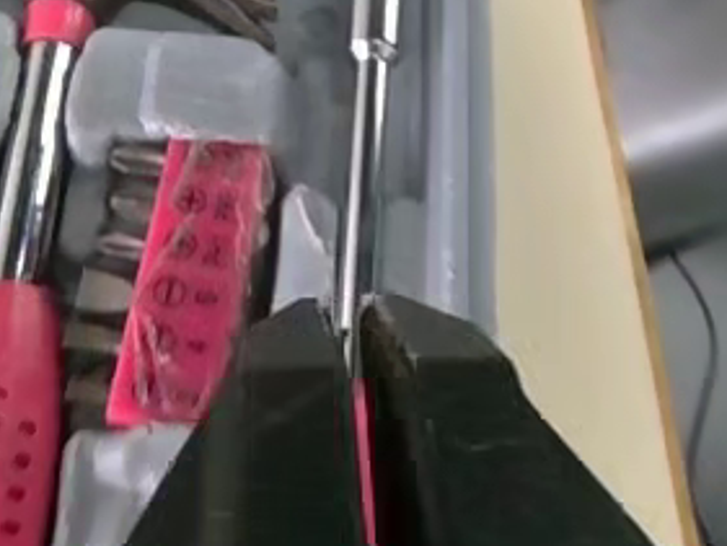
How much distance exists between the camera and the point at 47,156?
0.157 metres

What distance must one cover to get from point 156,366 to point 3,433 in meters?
0.023

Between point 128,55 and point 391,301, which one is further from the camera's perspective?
point 128,55

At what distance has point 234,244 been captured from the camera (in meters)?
0.152

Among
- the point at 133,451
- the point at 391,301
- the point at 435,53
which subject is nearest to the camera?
the point at 391,301

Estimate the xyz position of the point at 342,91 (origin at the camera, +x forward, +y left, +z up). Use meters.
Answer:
(0.173, 0.004, 0.031)

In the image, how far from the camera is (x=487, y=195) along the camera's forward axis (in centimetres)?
15.9

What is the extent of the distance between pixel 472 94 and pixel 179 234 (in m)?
0.052

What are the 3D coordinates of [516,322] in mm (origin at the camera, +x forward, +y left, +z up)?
(170, -25, -8)

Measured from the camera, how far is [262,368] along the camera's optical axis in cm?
7.8

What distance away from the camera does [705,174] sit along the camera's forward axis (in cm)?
36.2

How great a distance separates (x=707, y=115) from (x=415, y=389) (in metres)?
0.293

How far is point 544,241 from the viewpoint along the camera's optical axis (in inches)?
6.93

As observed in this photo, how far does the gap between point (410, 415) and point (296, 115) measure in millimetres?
98

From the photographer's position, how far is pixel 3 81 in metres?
0.159

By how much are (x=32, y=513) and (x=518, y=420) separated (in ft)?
0.282

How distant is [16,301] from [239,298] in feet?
0.106

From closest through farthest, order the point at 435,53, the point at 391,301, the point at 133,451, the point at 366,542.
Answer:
the point at 366,542 → the point at 391,301 → the point at 133,451 → the point at 435,53

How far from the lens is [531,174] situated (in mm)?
182

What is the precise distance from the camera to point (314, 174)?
0.165m

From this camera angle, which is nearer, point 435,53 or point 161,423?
point 161,423

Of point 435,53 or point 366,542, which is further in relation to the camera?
point 435,53

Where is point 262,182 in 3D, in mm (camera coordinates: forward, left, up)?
(157, 16, 14)
